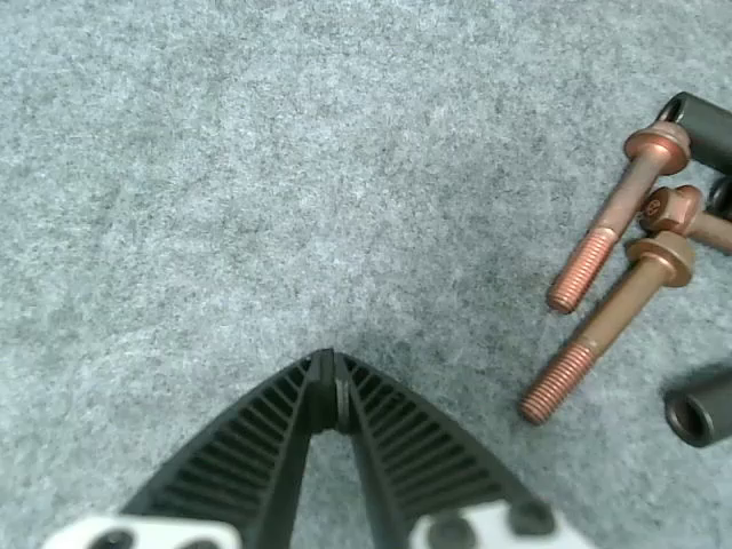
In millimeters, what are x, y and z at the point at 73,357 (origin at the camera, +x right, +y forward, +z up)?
(-82, 147, -23)

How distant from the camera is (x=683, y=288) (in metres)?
0.18

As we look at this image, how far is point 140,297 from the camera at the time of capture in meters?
0.15

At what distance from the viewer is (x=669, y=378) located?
0.547 ft

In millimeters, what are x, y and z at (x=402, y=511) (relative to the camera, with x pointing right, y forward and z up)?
(6, 79, -36)

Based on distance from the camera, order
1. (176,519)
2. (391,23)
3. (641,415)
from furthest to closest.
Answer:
(391,23)
(641,415)
(176,519)

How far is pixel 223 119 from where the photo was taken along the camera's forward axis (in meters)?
0.17

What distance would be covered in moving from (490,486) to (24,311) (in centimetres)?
13.7

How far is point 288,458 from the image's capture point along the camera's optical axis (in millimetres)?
93

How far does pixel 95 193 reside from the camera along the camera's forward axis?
0.527ft

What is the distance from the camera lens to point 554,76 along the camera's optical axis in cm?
19.3

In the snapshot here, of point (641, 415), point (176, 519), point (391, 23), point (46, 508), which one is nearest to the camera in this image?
point (176, 519)

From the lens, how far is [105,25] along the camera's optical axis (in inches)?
6.96

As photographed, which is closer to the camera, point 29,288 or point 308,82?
point 29,288

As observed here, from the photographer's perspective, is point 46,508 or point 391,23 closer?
point 46,508

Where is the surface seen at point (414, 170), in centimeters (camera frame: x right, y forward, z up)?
(1.7, 17.6, 3.5)

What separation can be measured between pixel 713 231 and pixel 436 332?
0.309ft

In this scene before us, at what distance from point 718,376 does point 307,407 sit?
0.13 meters

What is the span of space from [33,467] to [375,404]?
0.320 feet

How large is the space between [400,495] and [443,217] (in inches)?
4.21

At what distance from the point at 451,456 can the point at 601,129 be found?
148mm

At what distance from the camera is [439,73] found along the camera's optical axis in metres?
0.19
